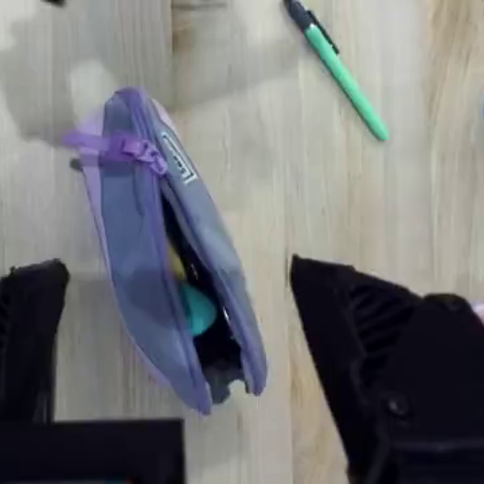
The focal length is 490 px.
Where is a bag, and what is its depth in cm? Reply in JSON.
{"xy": [171, 257], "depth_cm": 29.4}
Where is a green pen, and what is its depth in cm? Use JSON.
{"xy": [350, 82], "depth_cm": 40.6}
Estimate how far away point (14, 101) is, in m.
0.36
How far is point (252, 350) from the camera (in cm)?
31.0
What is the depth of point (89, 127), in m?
0.35
